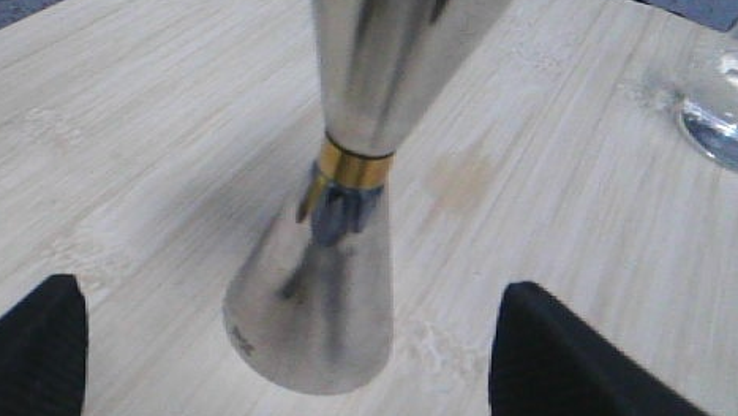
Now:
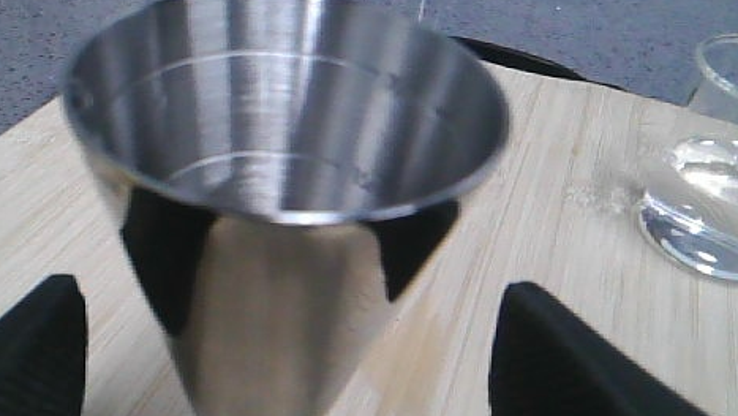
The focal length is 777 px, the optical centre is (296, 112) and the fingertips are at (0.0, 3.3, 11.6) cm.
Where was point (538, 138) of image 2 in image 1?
[597, 43]
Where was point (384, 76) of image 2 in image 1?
out of view
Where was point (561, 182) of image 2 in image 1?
[613, 79]
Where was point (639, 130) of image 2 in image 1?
[691, 50]
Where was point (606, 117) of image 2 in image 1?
[663, 36]
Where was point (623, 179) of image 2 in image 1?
[670, 85]
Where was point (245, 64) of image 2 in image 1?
out of view
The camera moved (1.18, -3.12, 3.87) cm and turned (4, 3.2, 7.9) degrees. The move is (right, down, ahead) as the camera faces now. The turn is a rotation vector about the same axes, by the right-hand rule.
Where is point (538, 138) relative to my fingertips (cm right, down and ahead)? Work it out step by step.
Same point in image 1: (597, 43)
Lens distortion: small
Corrected for the turn = (597, 43) rotated by (-4, -3.2, -7.9) degrees = (538, 61)
Shift in y = 61 − 138 = -77 px
Pixels from centre = 61 − 112 = -51 px
Depth = (focal length × move down − pixels from centre × move ahead) ÷ shift = (777 × (-3.12) − (-51) × 3.87) ÷ (-77) = (-2424.24 − (-197.37)) ÷ (-77) = -2226.87 ÷ (-77) = 28.9 cm
Right of the camera = (x − centre x) × depth ÷ focal length = (538 − 296) × 28.9 ÷ 777 = 9.0 cm
Down from the camera = (y − centre y) × depth ÷ focal length = (138 − 112) × 28.9 ÷ 777 = 1.0 cm
From the fingertips = (right, down, depth) − fingertips = (9.0, 1.0, 28.9) − (0.0, 3.3, 11.6) = (9.0, -2.3, 17.3) cm
If I closed now, would that point be between the fingertips? no
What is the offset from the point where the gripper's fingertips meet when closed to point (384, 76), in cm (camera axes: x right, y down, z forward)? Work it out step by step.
Same point in image 1: out of view, so can't triangulate
Depth by eye ≈ 9.8 cm
Right of the camera = (x − centre x) × depth ÷ focal length = (384 − 296) × 9.8 ÷ 777 = 1.1 cm
Down from the camera = (y − centre y) × depth ÷ focal length = (76 − 112) × 9.8 ÷ 777 = -0.5 cm
From the fingertips = (right, down, depth) − fingertips = (1.1, -0.5, 9.8) − (0.0, 3.3, 11.6) = (1.1, -3.8, -1.8) cm
If I closed now, would that point be between the fingertips? no
